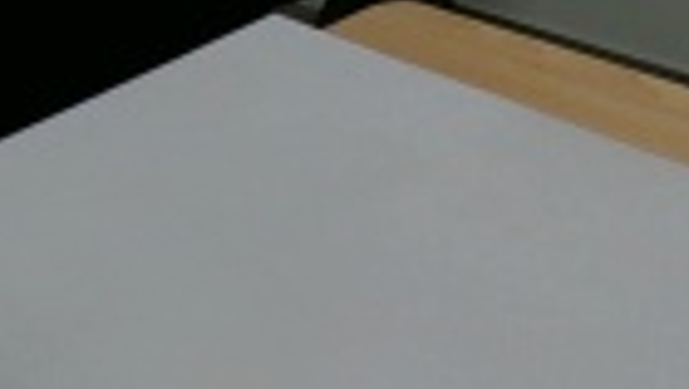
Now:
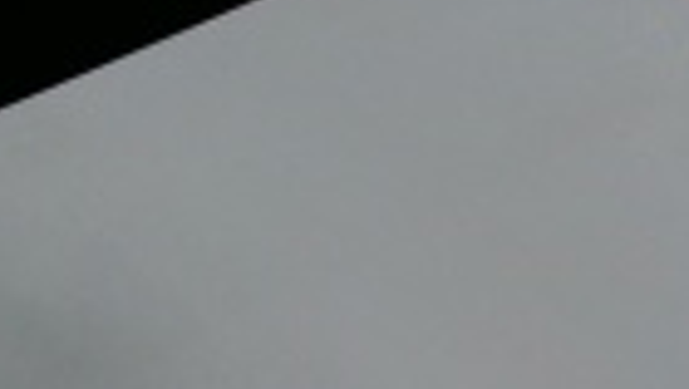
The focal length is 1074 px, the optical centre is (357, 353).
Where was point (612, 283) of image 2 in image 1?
[374, 318]
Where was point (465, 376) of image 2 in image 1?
out of view
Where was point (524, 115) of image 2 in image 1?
[307, 187]
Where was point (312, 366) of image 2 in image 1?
out of view
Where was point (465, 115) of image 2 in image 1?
[257, 190]
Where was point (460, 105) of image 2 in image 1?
[253, 183]
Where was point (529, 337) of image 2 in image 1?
[301, 367]
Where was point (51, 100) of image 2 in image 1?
out of view
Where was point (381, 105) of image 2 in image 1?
[185, 187]
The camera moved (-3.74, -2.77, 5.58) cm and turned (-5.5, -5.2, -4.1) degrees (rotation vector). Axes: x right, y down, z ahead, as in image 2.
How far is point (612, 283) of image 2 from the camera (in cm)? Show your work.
Same point in image 1: (374, 318)
Lens distortion: small
Corrected for the turn = (374, 318) rotated by (5.5, 5.2, 4.1) degrees = (479, 219)
Shift in x = 479 - 612 = -133 px
Pixels from centre = 479 - 357 = 122 px
Depth = (focal length * move right - pixels from centre * move ahead) / shift = (1074 * (-3.74) - 122 * 5.58) / (-133) = (-4016.76 - 680.76) / (-133) = -4697.52 / (-133) = 35.3 cm
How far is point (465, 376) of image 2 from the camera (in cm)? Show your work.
Same point in image 1: out of view, so can't triangulate
Depth by eye: about 32.5 cm
